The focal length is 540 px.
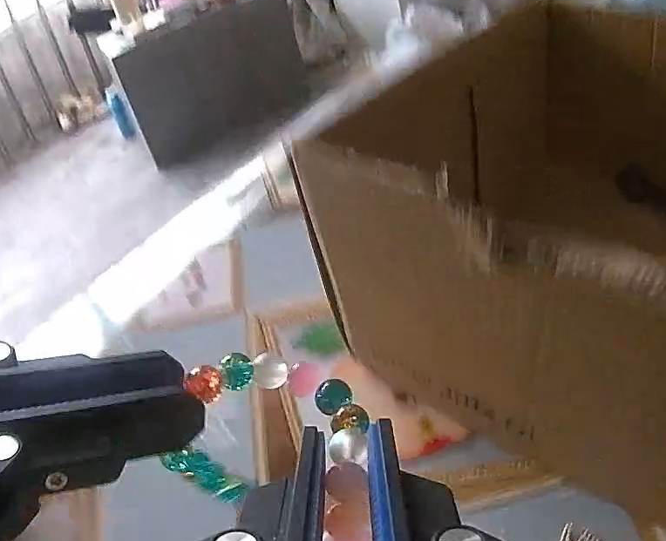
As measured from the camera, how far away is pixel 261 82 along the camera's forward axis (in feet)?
5.220

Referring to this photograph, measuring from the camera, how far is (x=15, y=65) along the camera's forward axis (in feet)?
6.473

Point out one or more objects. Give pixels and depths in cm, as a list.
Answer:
- box [654, 364]: 11.2 cm

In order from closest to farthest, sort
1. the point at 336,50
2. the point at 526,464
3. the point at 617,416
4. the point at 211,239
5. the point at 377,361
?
the point at 617,416
the point at 526,464
the point at 377,361
the point at 211,239
the point at 336,50

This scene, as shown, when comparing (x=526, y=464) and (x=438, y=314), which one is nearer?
(x=438, y=314)

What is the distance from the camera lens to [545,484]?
0.622ft

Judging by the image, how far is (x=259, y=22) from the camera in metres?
1.482

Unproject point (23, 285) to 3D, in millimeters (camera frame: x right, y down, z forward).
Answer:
(-852, 26, 1303)

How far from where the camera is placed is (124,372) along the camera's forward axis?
14.0 cm

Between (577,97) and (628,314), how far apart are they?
255mm

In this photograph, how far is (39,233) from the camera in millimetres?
1502

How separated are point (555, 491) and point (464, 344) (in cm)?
8.1

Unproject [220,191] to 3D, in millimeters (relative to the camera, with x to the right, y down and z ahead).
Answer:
(-89, -63, 415)

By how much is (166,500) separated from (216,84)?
148.6 cm

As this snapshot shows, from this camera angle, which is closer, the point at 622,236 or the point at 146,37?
the point at 622,236

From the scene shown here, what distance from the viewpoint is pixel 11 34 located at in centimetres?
190.8

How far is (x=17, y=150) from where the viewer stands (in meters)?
2.109

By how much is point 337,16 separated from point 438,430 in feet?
6.558
